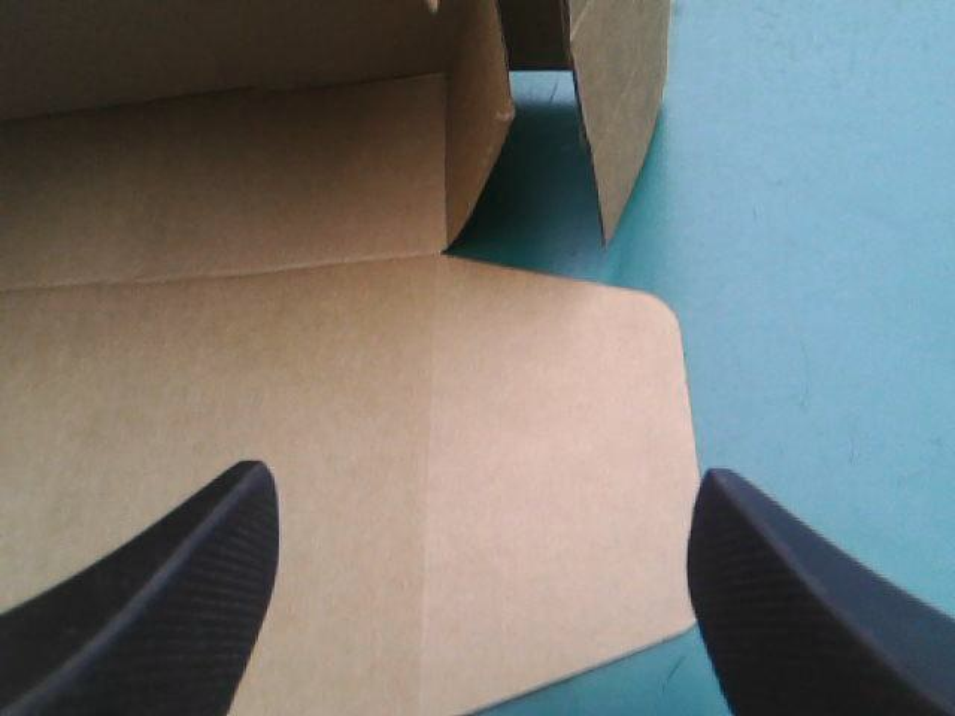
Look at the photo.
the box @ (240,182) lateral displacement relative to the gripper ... Left: 11.5 cm
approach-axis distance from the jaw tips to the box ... 25.4 cm
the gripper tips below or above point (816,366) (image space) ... Below
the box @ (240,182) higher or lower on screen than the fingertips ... Higher
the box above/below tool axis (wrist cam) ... Up: 1.0 cm
